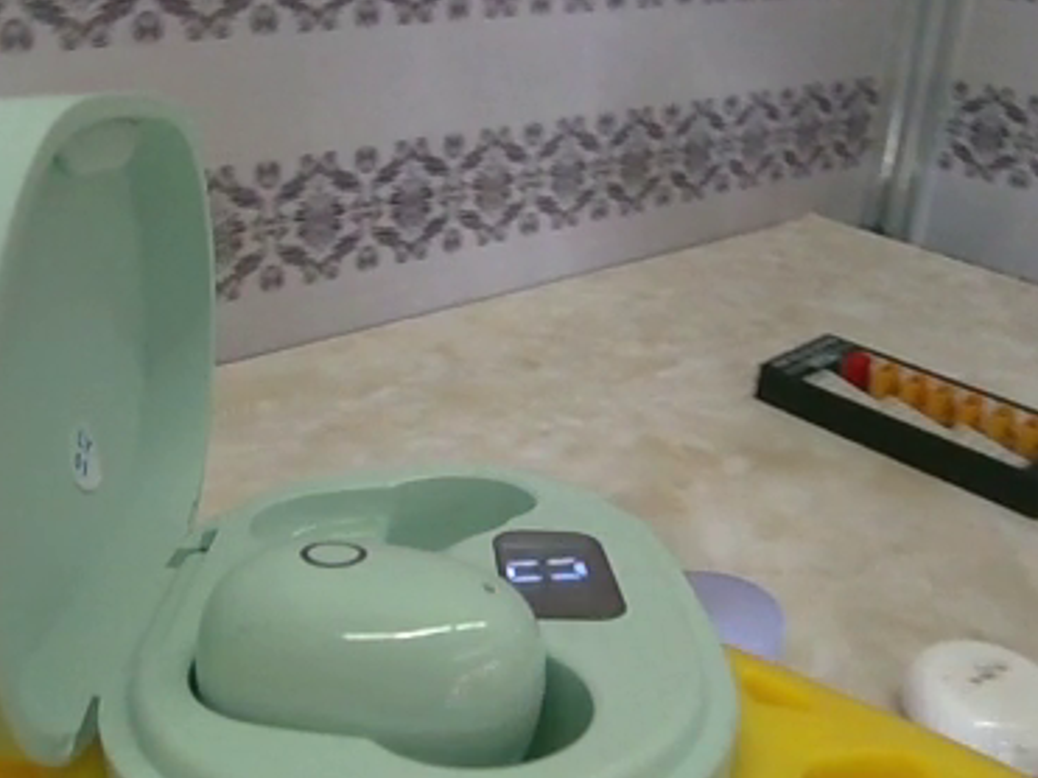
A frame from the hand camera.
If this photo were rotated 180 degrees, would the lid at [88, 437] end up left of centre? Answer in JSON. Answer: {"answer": "no"}
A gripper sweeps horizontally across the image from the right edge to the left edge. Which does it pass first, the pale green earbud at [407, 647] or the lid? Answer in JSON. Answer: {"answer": "the pale green earbud"}
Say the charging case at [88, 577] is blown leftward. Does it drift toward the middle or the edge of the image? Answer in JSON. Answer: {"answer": "the edge"}
